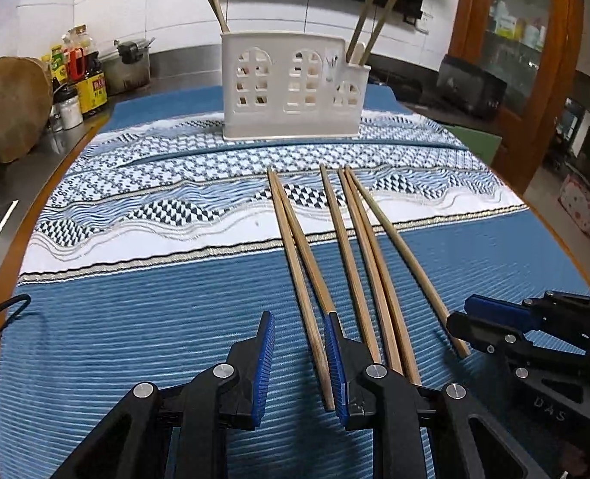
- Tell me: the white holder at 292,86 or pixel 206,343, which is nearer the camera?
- Pixel 206,343
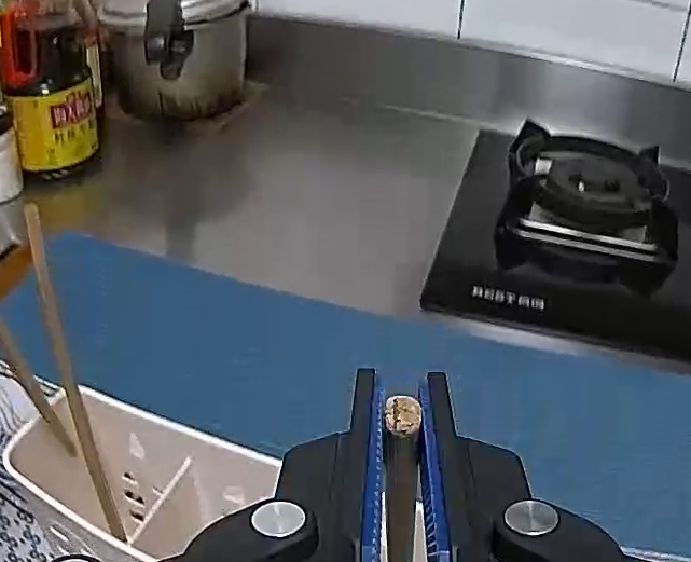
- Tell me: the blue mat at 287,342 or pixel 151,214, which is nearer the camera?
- The blue mat at 287,342
